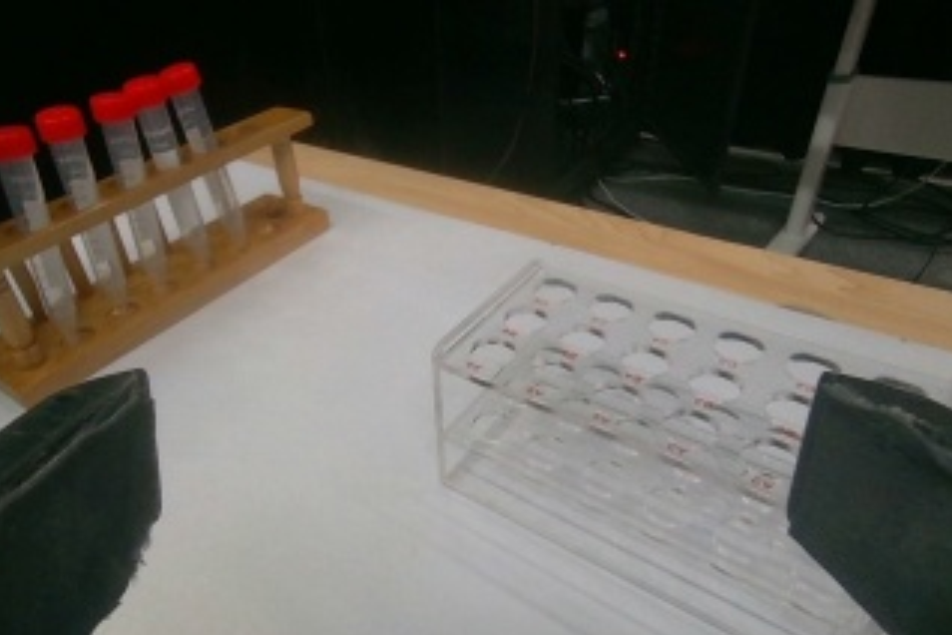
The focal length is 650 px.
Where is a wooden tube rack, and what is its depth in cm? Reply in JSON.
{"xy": [25, 357], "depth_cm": 34.9}
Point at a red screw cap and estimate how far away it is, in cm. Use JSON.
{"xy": [7, 142], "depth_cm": 29.6}
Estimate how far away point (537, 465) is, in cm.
28.3
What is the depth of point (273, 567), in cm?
25.6
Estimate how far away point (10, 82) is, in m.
1.03
